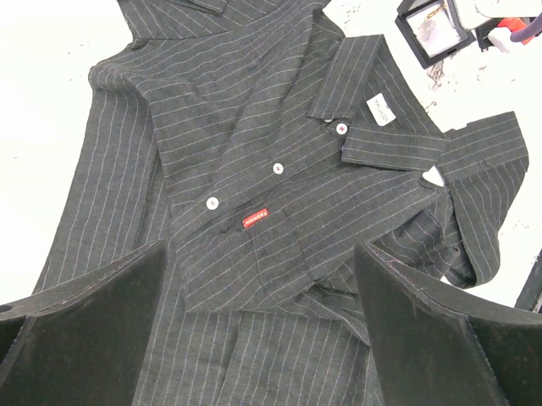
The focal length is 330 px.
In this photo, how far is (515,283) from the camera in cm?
36.9

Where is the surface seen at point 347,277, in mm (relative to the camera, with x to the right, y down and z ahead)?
(75, 71, 333)

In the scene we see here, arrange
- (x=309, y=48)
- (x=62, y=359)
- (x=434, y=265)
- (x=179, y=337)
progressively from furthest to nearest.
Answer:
(x=309, y=48) > (x=179, y=337) > (x=434, y=265) > (x=62, y=359)

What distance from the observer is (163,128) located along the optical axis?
1.037 ft

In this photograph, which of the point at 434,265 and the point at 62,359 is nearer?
the point at 62,359

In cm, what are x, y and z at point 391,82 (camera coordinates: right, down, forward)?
(13.3, -14.0, 37.1)

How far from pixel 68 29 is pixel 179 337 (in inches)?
13.72

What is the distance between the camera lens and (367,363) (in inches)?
12.94

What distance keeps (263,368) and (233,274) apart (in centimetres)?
11.6

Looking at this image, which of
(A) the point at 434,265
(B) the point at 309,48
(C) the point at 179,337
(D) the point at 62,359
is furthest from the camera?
(B) the point at 309,48

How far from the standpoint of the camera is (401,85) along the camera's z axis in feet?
1.223

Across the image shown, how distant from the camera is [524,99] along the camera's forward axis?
15.37 inches

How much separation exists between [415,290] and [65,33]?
0.429 m

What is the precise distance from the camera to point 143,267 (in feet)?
0.406

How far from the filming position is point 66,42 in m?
0.354

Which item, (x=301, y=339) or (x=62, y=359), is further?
(x=301, y=339)

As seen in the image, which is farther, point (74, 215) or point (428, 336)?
point (74, 215)

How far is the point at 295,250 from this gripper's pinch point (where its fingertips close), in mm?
154

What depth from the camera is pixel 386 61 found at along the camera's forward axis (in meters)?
0.372

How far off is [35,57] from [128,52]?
0.325 ft

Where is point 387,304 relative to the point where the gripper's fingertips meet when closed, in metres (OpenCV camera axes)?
(0.043, 0.013, -0.042)

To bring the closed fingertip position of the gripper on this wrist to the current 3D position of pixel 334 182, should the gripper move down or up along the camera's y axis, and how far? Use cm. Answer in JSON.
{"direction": "up", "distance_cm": 4.3}

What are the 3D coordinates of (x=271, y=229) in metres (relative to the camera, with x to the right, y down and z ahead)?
(-0.002, 0.020, 0.301)

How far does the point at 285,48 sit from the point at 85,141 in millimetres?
231

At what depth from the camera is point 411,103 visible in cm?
37.1

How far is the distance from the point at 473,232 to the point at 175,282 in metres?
0.314

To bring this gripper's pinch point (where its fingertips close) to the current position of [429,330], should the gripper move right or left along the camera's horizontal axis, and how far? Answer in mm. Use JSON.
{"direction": "right", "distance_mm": 44}
